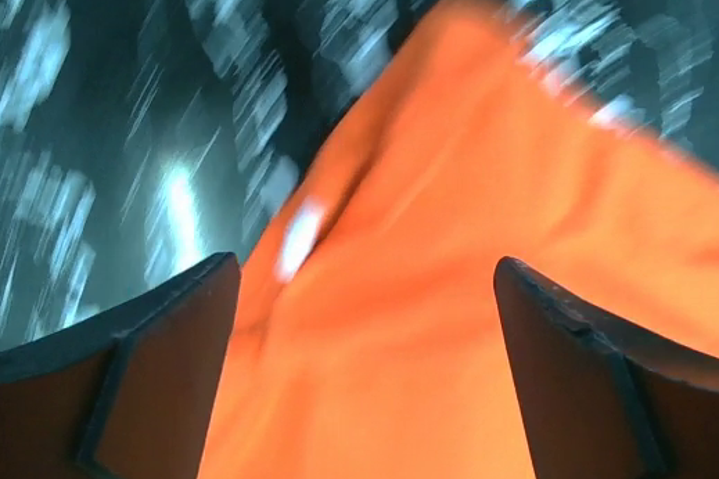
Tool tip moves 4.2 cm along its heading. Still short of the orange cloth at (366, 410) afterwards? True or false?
False
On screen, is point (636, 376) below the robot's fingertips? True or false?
True
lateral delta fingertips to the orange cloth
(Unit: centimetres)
0.2 cm left
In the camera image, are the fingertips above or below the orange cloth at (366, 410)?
Above
